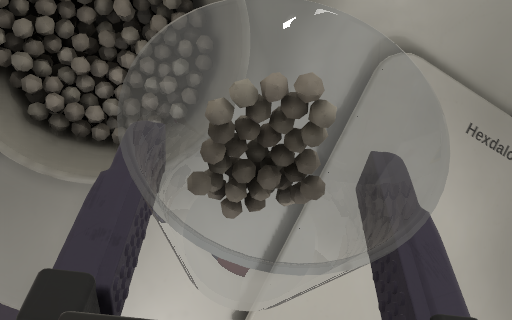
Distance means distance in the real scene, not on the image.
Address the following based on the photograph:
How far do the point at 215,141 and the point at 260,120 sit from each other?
0.050 ft

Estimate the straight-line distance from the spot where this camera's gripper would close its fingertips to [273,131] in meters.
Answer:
0.009

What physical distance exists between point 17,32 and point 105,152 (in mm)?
61

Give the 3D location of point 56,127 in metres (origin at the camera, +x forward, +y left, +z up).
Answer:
(0.186, 0.088, 0.014)

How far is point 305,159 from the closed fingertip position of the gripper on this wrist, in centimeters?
1.4

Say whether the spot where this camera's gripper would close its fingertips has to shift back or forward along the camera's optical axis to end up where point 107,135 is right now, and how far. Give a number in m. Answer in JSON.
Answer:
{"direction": "forward", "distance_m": 0.063}

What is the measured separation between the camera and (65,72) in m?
0.188

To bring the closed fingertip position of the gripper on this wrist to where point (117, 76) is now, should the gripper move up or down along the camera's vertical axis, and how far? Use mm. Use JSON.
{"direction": "up", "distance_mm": 38}

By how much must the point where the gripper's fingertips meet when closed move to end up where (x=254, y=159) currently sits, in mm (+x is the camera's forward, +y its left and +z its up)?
(11, 3, -1)

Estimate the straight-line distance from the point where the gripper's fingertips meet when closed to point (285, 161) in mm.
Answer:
10

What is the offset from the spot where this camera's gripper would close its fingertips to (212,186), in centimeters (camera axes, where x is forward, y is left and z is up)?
(1.3, 1.8, -1.0)

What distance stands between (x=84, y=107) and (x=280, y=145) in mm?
105

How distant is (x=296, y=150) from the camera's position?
5.22 inches

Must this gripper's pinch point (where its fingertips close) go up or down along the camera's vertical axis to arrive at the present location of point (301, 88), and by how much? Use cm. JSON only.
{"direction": "up", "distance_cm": 1.8}

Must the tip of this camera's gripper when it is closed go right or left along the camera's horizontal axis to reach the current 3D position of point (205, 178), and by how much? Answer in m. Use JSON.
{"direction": "left", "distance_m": 0.019}

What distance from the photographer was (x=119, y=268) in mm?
88

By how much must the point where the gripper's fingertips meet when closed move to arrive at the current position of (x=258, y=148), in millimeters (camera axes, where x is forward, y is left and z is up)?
(9, 2, 3)

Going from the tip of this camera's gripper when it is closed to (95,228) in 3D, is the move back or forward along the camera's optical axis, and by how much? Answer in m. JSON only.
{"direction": "back", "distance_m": 0.040}

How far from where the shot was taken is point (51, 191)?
215 mm

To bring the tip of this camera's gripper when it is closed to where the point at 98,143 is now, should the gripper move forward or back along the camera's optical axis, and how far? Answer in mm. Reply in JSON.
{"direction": "forward", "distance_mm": 65}
